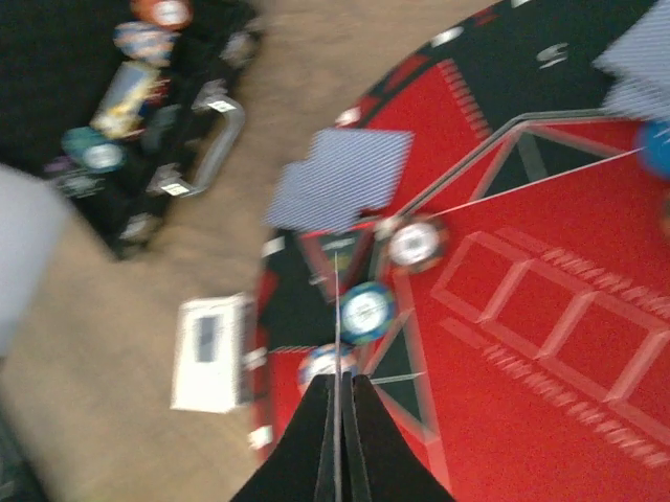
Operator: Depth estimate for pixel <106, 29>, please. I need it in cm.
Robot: Roughly 49.4 cm
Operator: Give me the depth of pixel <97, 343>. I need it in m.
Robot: Roughly 0.456 m
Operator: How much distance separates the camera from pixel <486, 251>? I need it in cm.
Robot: Roughly 25.9 cm
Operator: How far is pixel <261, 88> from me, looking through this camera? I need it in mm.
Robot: Roughly 408 mm
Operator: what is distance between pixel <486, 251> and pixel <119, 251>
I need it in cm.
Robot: Roughly 35.6 cm
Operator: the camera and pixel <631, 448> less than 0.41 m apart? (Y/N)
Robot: Y
